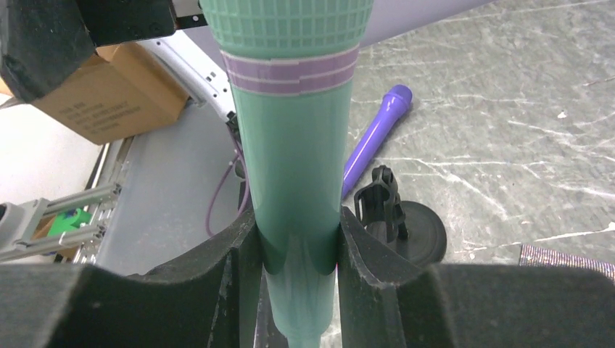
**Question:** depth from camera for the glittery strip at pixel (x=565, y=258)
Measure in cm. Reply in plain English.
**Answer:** It's about 37.2 centimeters away.

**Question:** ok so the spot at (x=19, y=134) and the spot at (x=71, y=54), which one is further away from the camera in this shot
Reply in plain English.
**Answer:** The spot at (x=19, y=134), it's more distant.

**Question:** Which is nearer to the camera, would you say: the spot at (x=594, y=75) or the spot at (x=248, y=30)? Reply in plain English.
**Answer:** The spot at (x=248, y=30) is in front.

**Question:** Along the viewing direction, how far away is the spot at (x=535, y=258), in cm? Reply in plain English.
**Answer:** It's roughly 38.3 centimeters from the lens.

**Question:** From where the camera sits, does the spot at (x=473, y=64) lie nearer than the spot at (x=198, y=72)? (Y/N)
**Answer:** N.

